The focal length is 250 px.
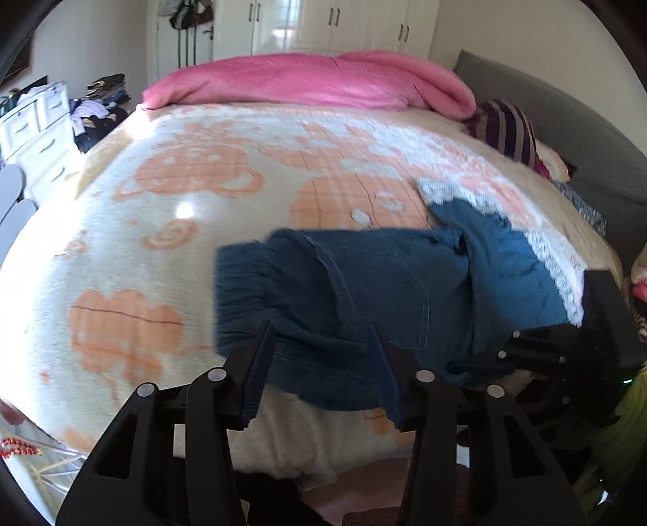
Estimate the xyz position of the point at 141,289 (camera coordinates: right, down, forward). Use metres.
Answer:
(-0.171, 0.022, 0.192)

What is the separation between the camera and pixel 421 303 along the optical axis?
0.723 feet

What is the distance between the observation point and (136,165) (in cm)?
34.0

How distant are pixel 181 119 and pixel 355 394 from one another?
0.732m

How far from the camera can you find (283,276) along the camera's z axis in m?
0.170

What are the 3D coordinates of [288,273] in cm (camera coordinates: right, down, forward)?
(-2.2, 0.5, 17.2)

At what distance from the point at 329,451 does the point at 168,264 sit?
8.86 inches

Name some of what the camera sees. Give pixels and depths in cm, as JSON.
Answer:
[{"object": "gathered elastic waistband", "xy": [243, 295], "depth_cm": 15.7}, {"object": "denim pants", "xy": [364, 291], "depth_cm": 21.1}, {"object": "pink duvet", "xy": [307, 81], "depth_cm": 67.8}, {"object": "bed", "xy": [170, 227], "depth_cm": 25.4}]

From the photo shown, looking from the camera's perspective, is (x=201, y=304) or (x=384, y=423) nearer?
(x=384, y=423)

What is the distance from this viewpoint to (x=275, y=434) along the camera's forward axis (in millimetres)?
146

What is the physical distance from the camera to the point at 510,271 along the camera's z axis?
0.273 meters

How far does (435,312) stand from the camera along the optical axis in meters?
0.216

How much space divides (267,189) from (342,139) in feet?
0.893

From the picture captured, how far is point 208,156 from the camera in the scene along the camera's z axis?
1.225 ft

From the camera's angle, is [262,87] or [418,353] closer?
[418,353]

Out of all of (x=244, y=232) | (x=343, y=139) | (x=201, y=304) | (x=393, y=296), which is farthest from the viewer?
(x=343, y=139)

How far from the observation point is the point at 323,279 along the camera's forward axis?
0.590ft

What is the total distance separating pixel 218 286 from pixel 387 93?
3.339 feet
